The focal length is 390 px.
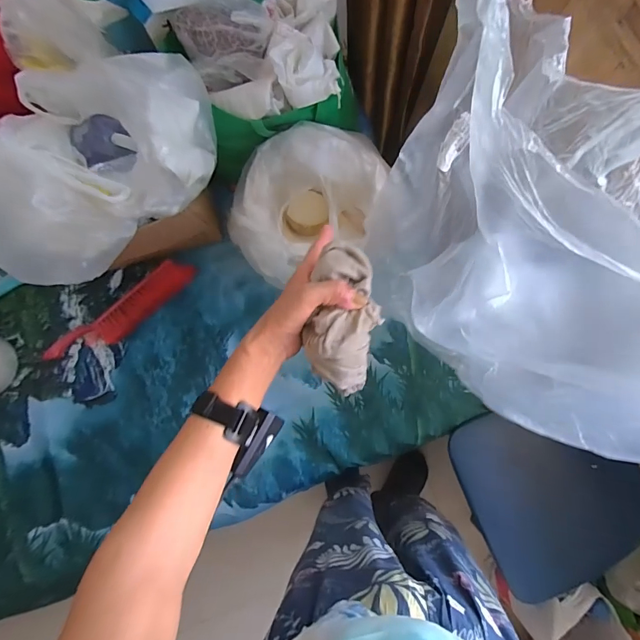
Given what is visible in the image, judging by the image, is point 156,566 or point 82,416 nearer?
point 156,566

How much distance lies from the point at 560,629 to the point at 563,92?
1.09m

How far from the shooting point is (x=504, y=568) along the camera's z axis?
0.81 metres

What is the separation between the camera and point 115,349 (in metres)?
0.99

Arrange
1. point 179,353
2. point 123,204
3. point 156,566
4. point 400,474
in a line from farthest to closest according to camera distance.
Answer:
point 400,474, point 179,353, point 123,204, point 156,566

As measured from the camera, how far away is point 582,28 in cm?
55.1

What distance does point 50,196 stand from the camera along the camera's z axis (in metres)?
0.67

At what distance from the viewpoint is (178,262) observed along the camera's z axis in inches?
39.68

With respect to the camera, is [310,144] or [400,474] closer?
[310,144]

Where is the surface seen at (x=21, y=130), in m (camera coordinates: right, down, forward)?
(-0.498, -0.320, 0.690)

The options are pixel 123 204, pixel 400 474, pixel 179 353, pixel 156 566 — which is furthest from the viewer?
pixel 400 474

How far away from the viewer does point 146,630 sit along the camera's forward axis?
26.1 centimetres

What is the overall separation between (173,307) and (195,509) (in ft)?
2.42

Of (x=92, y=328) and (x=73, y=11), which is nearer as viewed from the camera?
(x=73, y=11)

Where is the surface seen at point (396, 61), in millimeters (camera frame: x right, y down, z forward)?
(207, -683, 1012)

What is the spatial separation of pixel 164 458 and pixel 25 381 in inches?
34.56

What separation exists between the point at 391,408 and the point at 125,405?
2.048ft

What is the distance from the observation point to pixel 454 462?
0.86m

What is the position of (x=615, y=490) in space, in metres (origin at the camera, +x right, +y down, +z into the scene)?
(0.649, 0.374, 0.817)

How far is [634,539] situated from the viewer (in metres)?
0.83

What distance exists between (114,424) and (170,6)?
2.931 feet

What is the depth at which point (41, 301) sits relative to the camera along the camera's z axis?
1049mm

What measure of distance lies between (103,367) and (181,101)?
0.64 m
